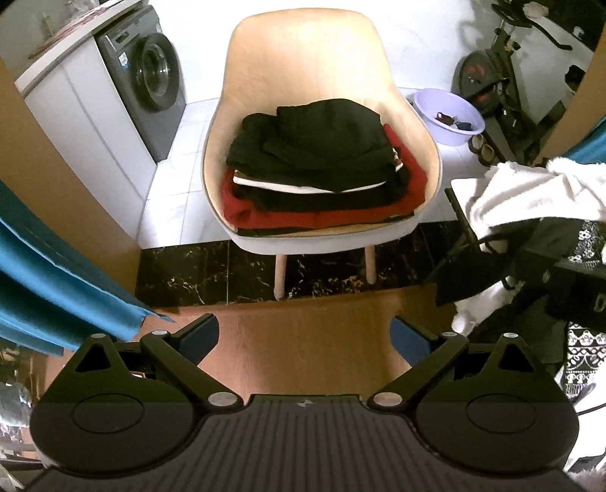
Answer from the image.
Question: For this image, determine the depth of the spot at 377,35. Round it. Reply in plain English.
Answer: About 56 centimeters.

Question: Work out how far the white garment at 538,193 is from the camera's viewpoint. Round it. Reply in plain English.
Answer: The camera is 44 centimeters from the white garment at 538,193.

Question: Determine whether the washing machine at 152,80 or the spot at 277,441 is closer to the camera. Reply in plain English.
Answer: That would be the spot at 277,441.

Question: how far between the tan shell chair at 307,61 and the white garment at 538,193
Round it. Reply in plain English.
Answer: roughly 64 centimeters

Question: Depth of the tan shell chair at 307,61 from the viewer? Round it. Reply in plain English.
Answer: The tan shell chair at 307,61 sits about 61 centimeters away.

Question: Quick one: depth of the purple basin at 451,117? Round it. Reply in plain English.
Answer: That's 147 centimeters.

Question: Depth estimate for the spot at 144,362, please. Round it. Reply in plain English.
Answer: Around 8 centimeters.

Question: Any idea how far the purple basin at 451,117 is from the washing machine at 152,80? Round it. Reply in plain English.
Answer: That's roughly 177 centimeters.

